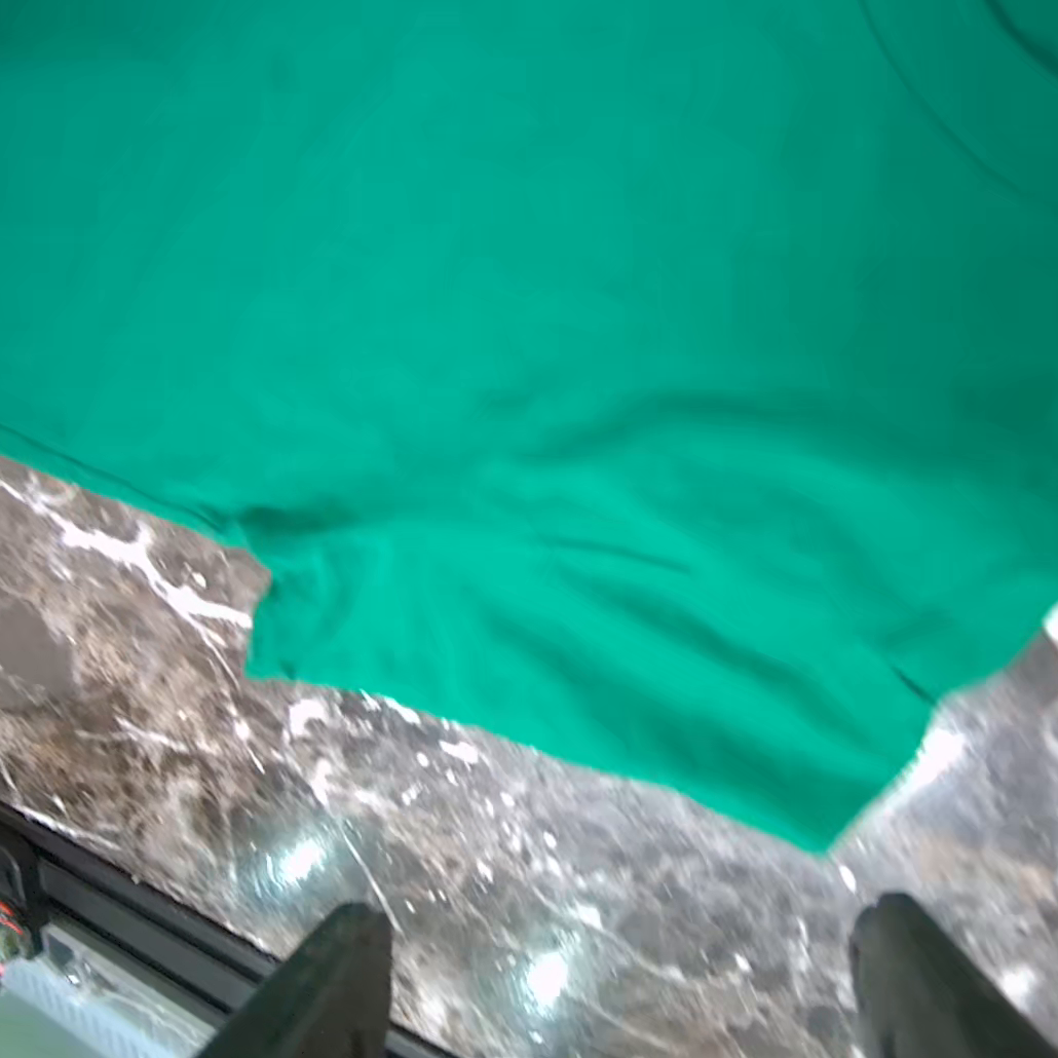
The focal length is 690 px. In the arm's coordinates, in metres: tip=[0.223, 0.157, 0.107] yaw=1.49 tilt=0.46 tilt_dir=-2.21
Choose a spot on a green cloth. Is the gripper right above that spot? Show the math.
Green cloth: pixel (675, 302)
Going straight down, the gripper lands at: (770, 665)
Offset right in the picture: about -0.028 m
Offset up in the picture: about 0.086 m
Picture right, in the arm's axes = (cos(yaw), sin(yaw)) = (cos(1.49), sin(1.49)) = (0.081, 0.997)
Picture up, in the arm's axes = (-sin(yaw), cos(yaw)) = (-0.997, 0.081)
Move = offset right * picture right + offset up * picture up = -0.028 * (0.081, 0.997) + 0.086 * (-0.997, 0.081) = (-0.088, -0.021) m
Target = tip + move = (0.223, 0.157) + (-0.088, -0.021) = (0.135, 0.136) m
Length of the move = sqrt((-0.088)^2 + (-0.021)^2) = 0.090 m
Lined up (within 0.02 m)? 0.090 >= 0.02, so no
